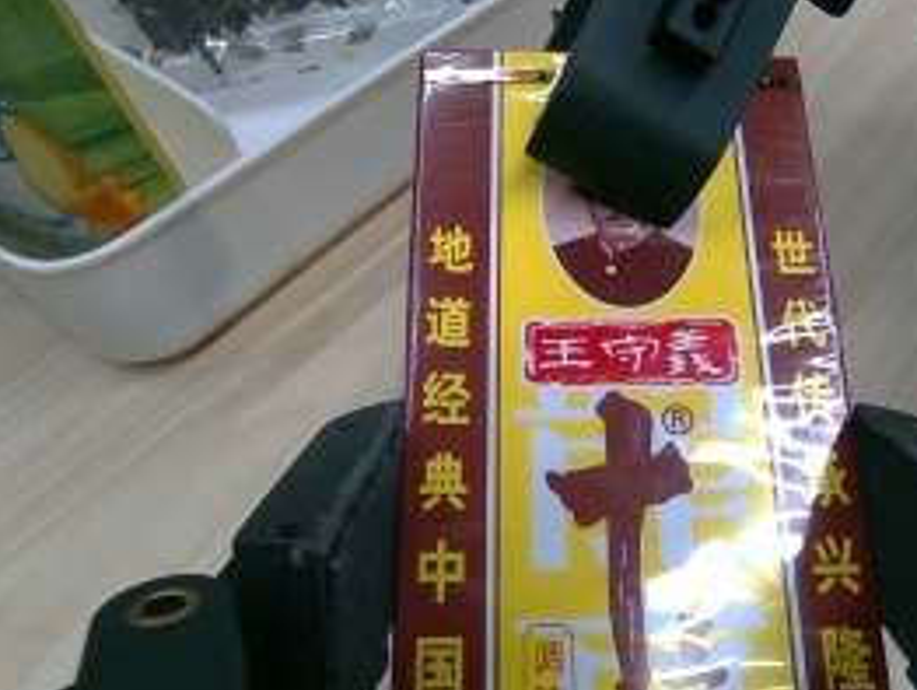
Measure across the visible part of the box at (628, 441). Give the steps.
Actual span ≈ 4.9 cm
Endpoints: (407, 441), (838, 441)
Span in the image = 838 - 407 = 431 px
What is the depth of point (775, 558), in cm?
8.2
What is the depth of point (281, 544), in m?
0.063
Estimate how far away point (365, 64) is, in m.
0.282
